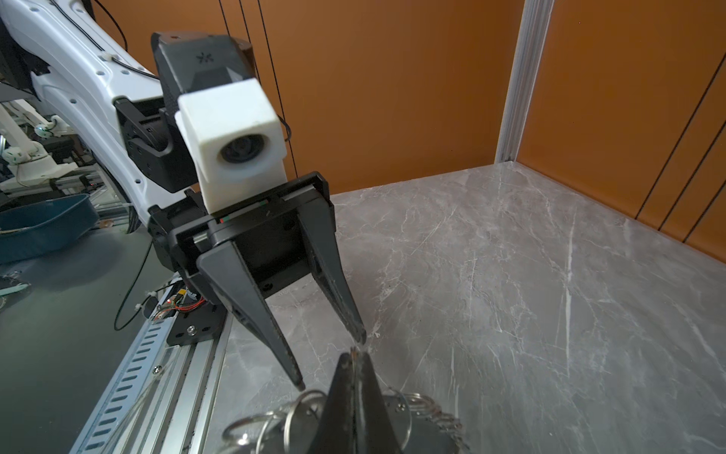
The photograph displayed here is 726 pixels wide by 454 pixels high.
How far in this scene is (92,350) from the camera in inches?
13.88

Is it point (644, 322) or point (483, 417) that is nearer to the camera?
point (483, 417)

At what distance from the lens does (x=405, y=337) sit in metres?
0.323

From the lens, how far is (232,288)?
0.431 ft

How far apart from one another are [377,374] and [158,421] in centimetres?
24.0

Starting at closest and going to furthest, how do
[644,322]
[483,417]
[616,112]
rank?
[483,417]
[644,322]
[616,112]

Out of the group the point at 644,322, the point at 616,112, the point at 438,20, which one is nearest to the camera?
the point at 644,322

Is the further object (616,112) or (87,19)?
(616,112)

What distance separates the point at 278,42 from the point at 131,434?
630mm

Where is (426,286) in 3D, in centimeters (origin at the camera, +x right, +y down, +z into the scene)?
(10.9, 9.7, 38.5)

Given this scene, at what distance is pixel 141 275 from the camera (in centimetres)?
47.2

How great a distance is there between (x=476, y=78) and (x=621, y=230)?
0.442m

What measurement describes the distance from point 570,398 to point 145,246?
0.738 meters

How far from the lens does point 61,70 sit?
276mm

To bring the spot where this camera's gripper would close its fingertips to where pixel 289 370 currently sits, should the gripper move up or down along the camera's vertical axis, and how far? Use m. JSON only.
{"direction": "down", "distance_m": 0.018}

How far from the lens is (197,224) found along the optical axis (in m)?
0.150

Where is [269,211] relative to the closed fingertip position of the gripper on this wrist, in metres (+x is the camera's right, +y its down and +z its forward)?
(-0.050, -0.055, 0.062)

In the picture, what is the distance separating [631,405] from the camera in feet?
0.802

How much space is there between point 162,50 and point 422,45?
62.7 cm

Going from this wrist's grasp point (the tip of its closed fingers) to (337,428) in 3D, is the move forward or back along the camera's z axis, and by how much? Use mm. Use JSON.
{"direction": "back", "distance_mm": 32}

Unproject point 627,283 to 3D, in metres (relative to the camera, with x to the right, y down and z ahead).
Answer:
(0.381, 0.085, 0.356)

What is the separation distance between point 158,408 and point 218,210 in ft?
0.904

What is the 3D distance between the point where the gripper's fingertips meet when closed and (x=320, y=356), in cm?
24.8

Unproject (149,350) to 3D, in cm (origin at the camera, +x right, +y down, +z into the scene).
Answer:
(-27.5, 16.7, 34.4)

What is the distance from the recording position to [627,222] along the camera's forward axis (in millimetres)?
461

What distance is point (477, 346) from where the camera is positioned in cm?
30.5

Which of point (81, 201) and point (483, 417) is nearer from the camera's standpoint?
point (483, 417)
